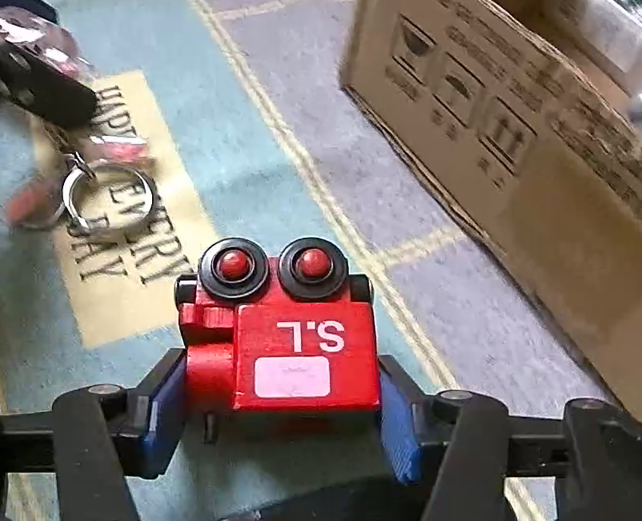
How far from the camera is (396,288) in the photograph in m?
0.198

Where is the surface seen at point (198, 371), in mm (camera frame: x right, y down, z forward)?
(-27, 25, 131)

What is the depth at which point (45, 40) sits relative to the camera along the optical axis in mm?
200

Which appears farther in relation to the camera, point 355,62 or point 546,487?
point 355,62

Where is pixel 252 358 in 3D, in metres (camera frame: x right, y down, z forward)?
(-0.015, 0.022, 0.130)

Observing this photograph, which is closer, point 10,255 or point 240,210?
point 10,255

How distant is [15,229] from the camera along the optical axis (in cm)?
18.3

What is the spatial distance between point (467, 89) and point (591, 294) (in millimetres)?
78

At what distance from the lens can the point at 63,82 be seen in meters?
0.182

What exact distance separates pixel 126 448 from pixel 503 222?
0.481ft

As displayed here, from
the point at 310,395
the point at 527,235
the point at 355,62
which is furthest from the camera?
the point at 355,62

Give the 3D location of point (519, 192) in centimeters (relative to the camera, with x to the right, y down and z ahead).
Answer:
(6.4, -2.1, 18.5)

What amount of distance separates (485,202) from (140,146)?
126mm

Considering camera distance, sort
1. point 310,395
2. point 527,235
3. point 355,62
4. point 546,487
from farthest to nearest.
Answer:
point 355,62 > point 527,235 > point 546,487 > point 310,395

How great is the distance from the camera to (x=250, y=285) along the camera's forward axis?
0.140 metres

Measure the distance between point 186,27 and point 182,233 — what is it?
12.1 cm

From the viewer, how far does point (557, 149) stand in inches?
6.50

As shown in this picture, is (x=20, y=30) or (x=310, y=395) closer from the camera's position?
(x=310, y=395)

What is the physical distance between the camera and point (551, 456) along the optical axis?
91 mm

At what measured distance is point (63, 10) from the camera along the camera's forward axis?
257 mm

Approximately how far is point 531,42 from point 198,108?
0.435ft

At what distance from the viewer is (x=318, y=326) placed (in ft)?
0.443
